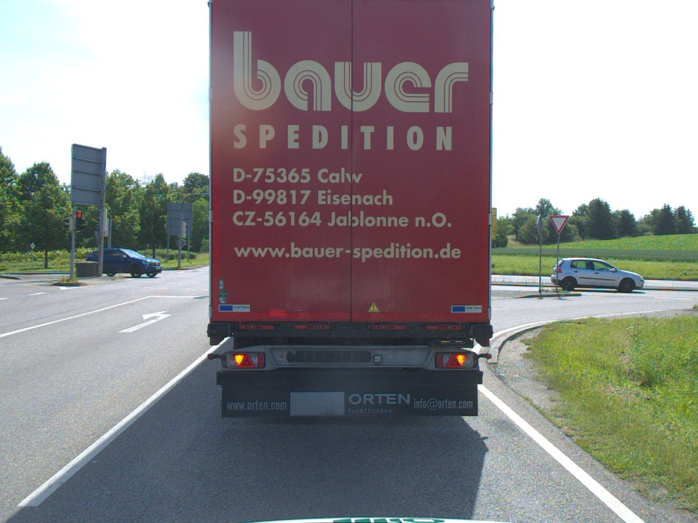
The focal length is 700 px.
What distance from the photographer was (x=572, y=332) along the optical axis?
14980 millimetres

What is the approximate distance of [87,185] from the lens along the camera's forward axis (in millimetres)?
35332

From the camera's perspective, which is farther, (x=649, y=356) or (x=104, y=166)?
(x=104, y=166)

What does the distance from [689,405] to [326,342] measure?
4.24m

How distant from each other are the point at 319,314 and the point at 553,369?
4.90m

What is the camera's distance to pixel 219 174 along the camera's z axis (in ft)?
20.4

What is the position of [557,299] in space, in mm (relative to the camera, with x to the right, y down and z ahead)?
(7870, 1363, 26593)

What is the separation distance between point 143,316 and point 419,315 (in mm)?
11923

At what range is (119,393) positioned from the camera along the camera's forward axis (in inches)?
307

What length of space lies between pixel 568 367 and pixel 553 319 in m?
9.20

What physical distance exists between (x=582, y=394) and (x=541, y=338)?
5.81 metres

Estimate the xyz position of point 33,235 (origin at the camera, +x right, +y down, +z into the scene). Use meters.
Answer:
(-32.04, -2.53, 71.66)

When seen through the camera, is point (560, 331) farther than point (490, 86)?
Yes

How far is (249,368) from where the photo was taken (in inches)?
253

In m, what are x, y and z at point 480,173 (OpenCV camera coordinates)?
(1.18, -0.76, 6.33)

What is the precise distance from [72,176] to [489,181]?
104 feet

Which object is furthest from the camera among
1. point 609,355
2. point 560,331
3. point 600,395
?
point 560,331

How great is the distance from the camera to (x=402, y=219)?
6427 mm

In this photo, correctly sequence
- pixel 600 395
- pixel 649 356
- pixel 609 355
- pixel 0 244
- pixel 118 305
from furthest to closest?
pixel 0 244 → pixel 118 305 → pixel 609 355 → pixel 649 356 → pixel 600 395

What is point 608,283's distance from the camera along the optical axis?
32.6m

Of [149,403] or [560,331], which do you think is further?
[560,331]

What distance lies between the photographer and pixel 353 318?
20.6 feet

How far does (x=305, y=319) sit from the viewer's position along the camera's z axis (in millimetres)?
6328
